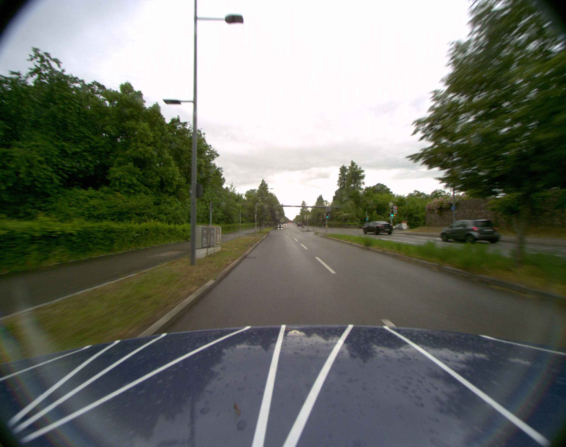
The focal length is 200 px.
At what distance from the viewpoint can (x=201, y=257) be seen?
8530 millimetres

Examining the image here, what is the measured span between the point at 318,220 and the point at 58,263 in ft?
233

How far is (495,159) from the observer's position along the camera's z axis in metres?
4.42

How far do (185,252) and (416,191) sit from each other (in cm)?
8670

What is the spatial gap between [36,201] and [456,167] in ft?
77.6

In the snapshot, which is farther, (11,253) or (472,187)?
(11,253)

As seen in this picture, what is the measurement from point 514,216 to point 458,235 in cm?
761

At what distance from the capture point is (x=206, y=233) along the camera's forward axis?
361 inches

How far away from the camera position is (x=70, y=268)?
7.02m

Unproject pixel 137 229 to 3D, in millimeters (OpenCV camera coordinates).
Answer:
(-8079, 209, 10929)

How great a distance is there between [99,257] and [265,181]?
90.8 ft

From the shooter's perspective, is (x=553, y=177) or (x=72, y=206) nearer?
(x=553, y=177)

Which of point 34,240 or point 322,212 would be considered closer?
point 34,240

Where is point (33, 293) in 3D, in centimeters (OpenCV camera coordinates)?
(-582, 157, 461)

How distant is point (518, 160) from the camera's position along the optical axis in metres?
4.66

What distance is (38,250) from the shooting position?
21.6 feet

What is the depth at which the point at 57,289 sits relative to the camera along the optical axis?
16.0 ft

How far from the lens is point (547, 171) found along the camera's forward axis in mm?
3957

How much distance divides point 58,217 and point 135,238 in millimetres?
7229

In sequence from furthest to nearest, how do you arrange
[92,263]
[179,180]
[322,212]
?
[322,212] → [179,180] → [92,263]

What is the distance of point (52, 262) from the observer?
22.7 ft

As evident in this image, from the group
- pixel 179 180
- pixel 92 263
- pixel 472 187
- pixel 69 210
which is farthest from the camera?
pixel 179 180

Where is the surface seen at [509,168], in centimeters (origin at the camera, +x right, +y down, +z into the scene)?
(459, -117, 405)
